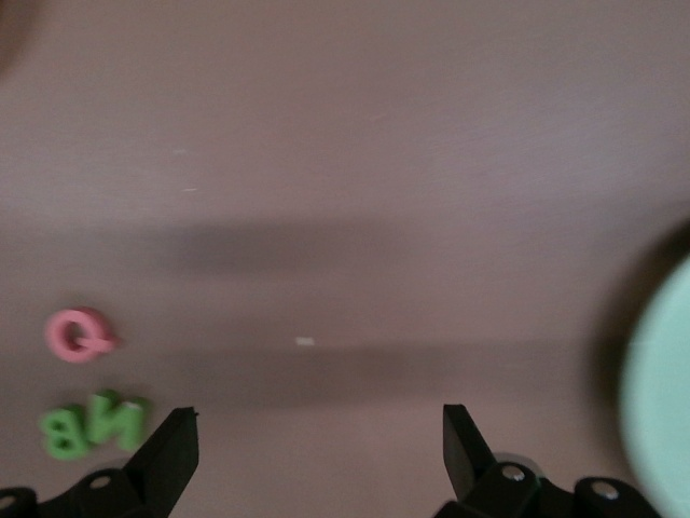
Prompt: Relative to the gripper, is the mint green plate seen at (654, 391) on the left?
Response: No

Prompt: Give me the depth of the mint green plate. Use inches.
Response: 8.6 in

